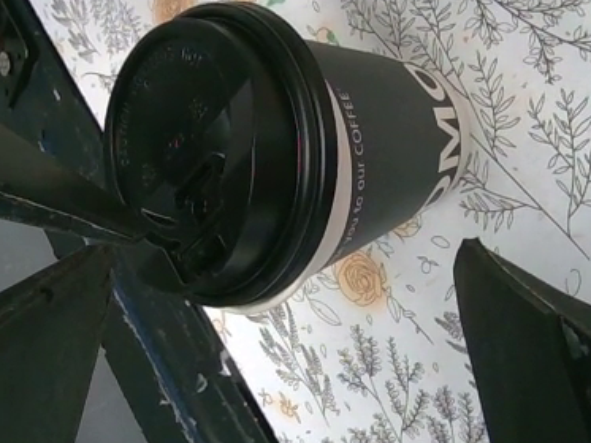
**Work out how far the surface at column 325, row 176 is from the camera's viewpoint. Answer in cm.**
around 16 cm

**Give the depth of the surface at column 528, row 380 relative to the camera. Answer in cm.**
around 11 cm

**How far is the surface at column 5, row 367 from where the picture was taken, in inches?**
around 4 in

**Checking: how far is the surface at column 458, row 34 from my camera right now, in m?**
around 0.24 m

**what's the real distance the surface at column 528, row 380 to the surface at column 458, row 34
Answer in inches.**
around 7 in

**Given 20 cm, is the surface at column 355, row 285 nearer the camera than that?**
nope

